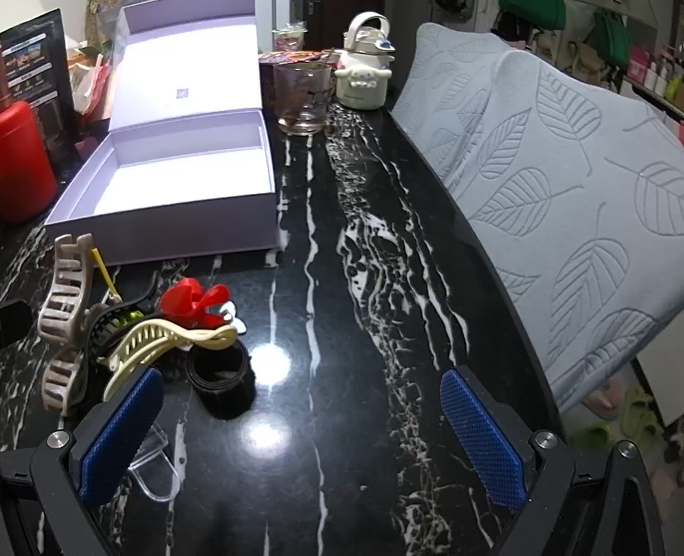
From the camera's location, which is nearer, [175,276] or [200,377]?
[200,377]

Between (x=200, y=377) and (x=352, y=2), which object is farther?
(x=352, y=2)

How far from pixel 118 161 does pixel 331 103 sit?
1.386 ft

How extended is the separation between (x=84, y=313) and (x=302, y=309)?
16.0 centimetres

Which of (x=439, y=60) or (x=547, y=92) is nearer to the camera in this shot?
(x=547, y=92)

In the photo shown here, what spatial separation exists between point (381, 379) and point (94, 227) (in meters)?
0.265

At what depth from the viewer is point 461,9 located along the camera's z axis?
1496 millimetres

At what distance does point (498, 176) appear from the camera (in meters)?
0.442

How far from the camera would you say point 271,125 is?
1.668ft

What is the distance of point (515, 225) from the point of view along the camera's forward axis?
0.410 meters

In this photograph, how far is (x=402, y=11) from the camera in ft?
8.680

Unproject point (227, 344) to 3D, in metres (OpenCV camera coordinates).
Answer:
(-0.066, 0.039, 0.187)

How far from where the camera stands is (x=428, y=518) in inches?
6.18

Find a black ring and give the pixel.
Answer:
(222, 380)

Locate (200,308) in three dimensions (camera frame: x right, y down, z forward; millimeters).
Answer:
(-90, 20, 201)

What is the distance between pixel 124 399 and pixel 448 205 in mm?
381

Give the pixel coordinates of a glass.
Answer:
(303,99)

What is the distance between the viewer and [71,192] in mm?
261

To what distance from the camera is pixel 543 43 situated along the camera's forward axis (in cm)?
135.4
